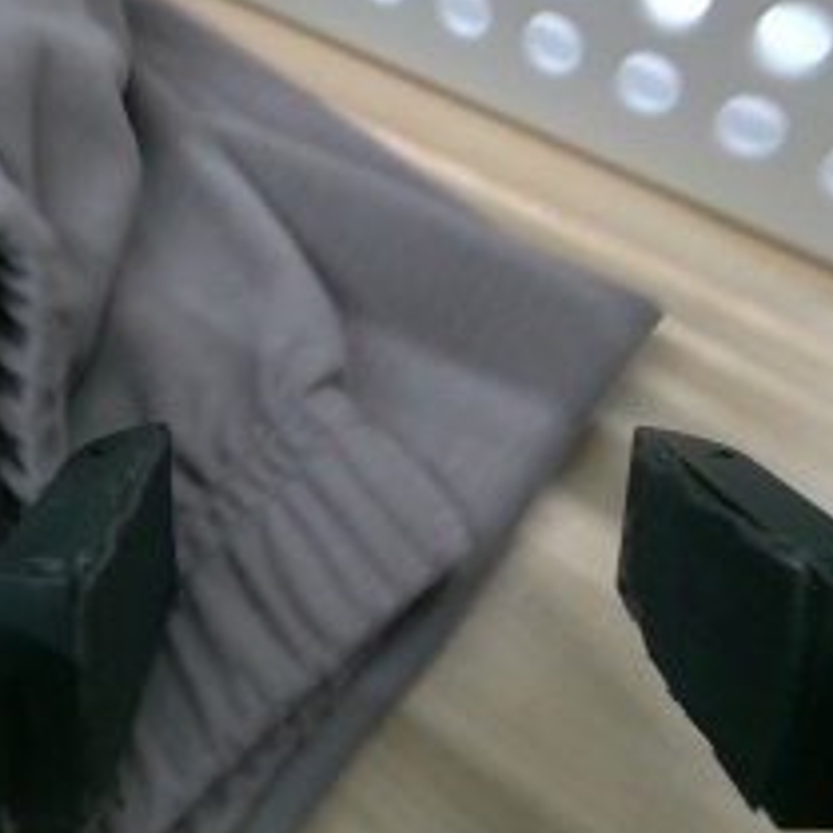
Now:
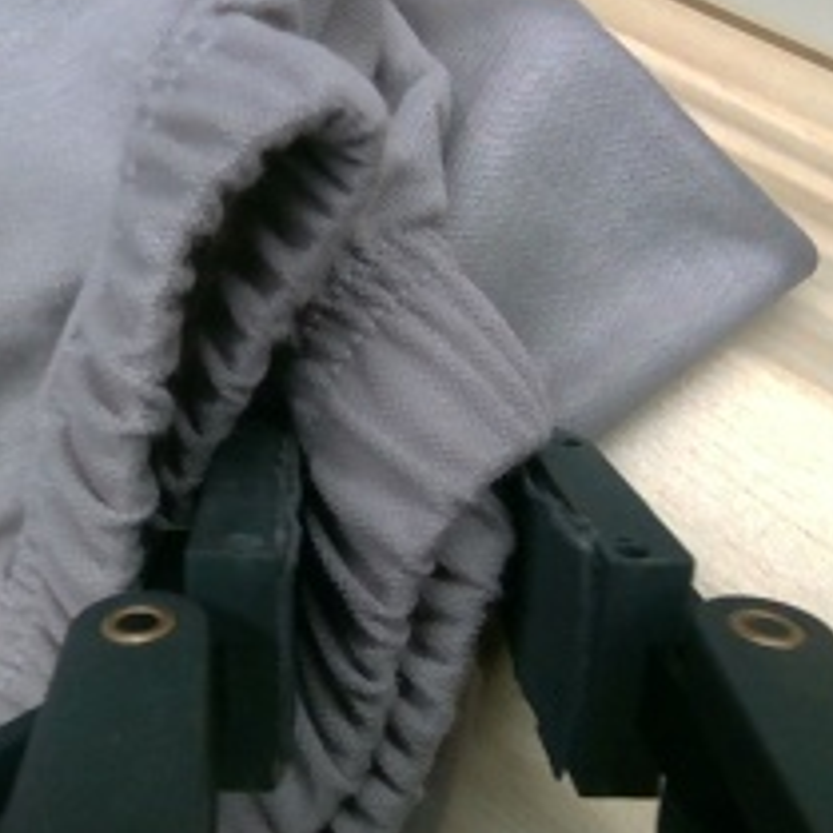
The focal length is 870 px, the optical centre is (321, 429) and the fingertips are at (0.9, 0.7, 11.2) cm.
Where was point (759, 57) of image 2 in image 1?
[560, 168]
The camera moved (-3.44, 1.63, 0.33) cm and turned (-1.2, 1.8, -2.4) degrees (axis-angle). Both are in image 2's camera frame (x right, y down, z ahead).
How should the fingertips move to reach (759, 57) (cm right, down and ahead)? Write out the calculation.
Same point in image 1: (560, 168)
Lens distortion: small
Without the rotation = (560, 168) rotated by (1.2, -1.8, 2.4) degrees = (543, 160)
Shift in x = 543 − 759 = -216 px
Pixels from centre = 543 − 321 = 222 px
Depth = (focal length × move right − pixels from centre × move ahead) ÷ shift = (870 × (-3.44) − 222 × 0.33) ÷ (-216) = (-2992.8 − 73.26) ÷ (-216) = -3066.06 ÷ (-216) = 14.2 cm
Right of the camera = (x − centre x) × depth ÷ focal length = (759 − 321) × 14.2 ÷ 870 = 7.1 cm
Down from the camera = (y − centre y) × depth ÷ focal length = (57 − 429) × 14.2 ÷ 870 = -6.1 cm
From the fingertips = (right, down, depth) − fingertips = (7.1, -6.1, 14.2) − (0.9, 0.7, 11.2) = (6.2, -6.8, 3.0) cm
Is that point where the fingertips would close? no
